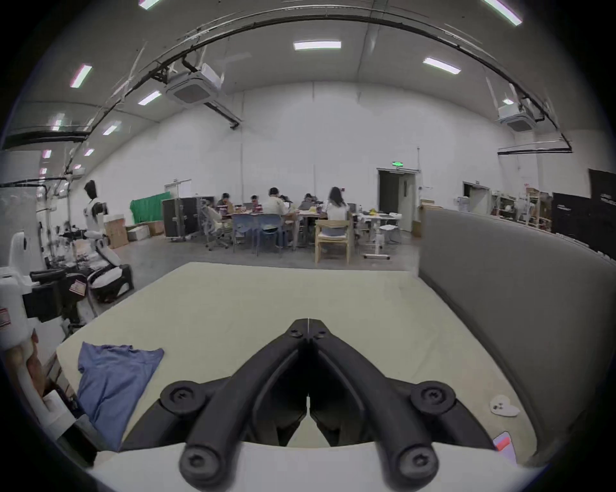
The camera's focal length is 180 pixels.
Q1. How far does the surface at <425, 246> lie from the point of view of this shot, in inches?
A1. 44.1 in from the camera.

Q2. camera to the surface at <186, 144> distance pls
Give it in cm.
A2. Its depth is about 564.0 cm.

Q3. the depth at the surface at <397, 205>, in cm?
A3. The surface at <397, 205> sits about 631.6 cm away.

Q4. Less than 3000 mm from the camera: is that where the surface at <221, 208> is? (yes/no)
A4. no

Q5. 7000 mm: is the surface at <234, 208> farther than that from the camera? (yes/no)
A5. no

